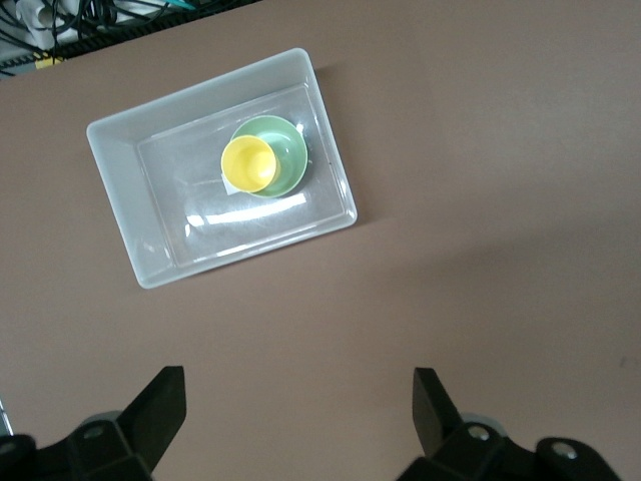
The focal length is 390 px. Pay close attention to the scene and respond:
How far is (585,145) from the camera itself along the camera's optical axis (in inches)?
22.85

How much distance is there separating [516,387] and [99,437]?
25.88 inches

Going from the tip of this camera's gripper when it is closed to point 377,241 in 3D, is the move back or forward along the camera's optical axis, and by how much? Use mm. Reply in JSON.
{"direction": "forward", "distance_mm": 448}

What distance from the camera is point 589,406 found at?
0.613 m

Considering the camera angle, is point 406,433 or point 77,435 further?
point 406,433

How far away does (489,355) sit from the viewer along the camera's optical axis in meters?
0.616

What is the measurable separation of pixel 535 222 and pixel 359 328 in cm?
31.9

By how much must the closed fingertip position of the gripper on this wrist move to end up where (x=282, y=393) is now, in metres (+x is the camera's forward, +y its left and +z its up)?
(0.478, 0.057, -0.184)

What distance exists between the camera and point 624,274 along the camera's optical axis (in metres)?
0.592

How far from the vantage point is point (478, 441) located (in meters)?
0.100

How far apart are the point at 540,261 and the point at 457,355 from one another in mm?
196

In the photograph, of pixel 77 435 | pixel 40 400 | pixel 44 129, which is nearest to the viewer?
pixel 77 435

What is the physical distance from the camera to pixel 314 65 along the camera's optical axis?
1.958 ft

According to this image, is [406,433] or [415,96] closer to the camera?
[415,96]

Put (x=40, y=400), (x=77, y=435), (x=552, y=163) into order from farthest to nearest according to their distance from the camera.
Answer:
(x=40, y=400)
(x=552, y=163)
(x=77, y=435)

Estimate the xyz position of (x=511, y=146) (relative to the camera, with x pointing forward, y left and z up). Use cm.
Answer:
(58.7, -28.5, 14.9)

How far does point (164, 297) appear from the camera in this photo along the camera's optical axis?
2.105 feet

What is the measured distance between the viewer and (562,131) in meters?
0.581

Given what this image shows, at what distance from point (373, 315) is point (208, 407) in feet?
1.048

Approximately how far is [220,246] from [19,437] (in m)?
0.538

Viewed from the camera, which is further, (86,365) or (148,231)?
(86,365)

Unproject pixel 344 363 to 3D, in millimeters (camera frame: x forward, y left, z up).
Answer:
(632, -33, -193)

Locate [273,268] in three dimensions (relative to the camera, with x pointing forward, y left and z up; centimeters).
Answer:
(62.7, 8.0, -3.7)

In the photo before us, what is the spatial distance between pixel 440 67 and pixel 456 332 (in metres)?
0.410

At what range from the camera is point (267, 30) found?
597 mm

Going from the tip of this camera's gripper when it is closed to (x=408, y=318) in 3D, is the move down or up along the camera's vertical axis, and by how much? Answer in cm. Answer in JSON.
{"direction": "down", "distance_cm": 5.5}

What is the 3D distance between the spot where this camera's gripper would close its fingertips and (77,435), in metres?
0.083
